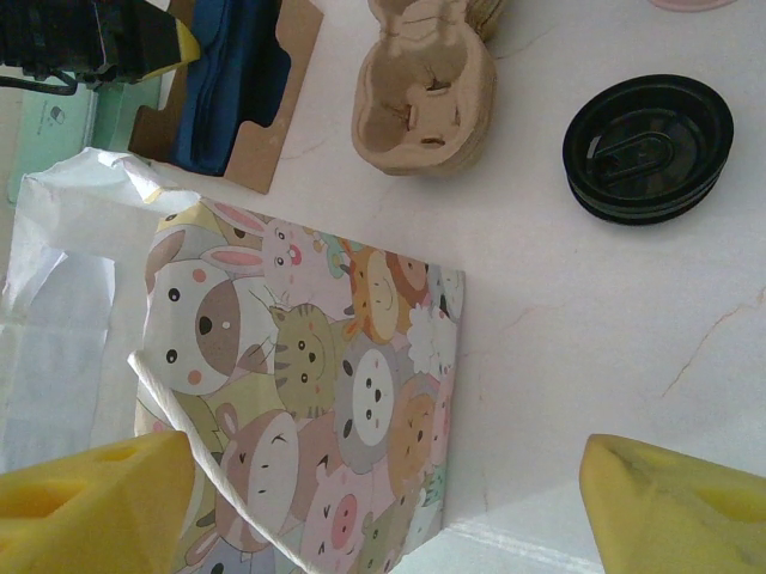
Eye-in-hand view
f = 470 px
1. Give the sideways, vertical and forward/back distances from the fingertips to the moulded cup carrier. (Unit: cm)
right by 2.7 cm, up by 4.4 cm and forward by 34.6 cm
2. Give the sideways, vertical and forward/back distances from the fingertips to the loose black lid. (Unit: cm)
right by 16.5 cm, up by 1.9 cm and forward by 23.6 cm
